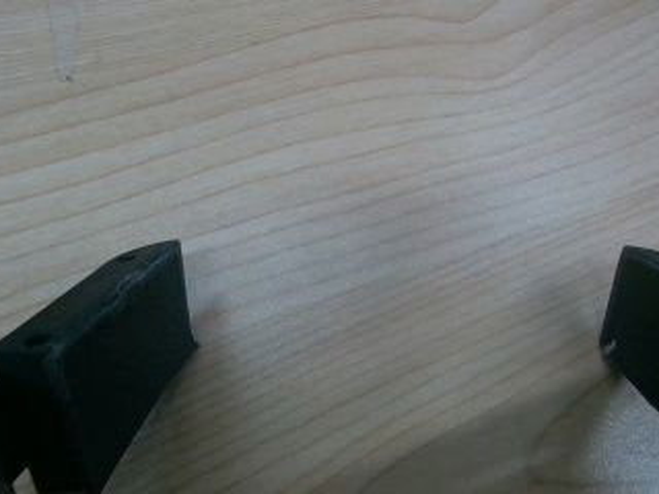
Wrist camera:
Looking through the camera, pixel column 221, row 443 is about 9.0 cm away.
The range from the camera to the table at column 382, row 155 is 11.8 cm.
Given pixel column 355, row 350 and pixel column 557, row 145, the farther one from the lens is pixel column 557, row 145.
The camera depth at pixel column 324, row 169 is 11.7 cm.
Looking through the camera, pixel column 297, row 336 is about 9.8 cm away.
